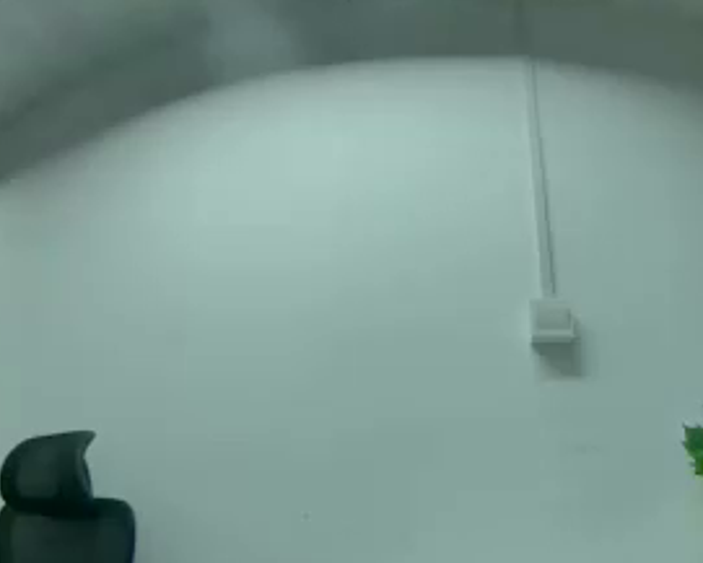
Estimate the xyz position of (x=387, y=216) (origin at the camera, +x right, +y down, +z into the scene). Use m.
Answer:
(0.079, -0.150, 0.973)

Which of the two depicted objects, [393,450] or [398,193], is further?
[398,193]

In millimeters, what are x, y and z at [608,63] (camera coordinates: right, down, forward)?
(678, -733, 1048)

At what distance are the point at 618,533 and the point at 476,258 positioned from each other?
66.9cm

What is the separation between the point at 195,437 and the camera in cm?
89.9

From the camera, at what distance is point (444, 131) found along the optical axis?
3.431 ft

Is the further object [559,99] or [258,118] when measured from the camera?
[258,118]

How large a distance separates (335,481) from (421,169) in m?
0.737

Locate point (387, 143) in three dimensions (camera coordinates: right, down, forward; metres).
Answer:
(0.076, -0.350, 1.075)

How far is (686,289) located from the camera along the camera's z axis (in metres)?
0.685

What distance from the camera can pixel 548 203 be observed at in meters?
0.872

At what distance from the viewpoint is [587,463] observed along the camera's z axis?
60.1 centimetres

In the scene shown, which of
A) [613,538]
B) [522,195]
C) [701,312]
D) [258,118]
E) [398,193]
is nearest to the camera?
[613,538]

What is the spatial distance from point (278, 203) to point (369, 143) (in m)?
0.266

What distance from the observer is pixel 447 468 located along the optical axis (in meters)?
0.690

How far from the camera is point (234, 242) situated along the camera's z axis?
108.2 cm

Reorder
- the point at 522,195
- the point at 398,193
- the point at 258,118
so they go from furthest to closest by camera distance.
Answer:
the point at 258,118, the point at 398,193, the point at 522,195

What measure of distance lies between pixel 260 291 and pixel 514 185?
2.074 ft

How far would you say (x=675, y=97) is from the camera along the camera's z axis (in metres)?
0.939

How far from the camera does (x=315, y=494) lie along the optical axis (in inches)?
29.76

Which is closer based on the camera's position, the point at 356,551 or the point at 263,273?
the point at 356,551

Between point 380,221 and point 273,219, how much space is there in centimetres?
27.1

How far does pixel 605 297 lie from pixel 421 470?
545 mm
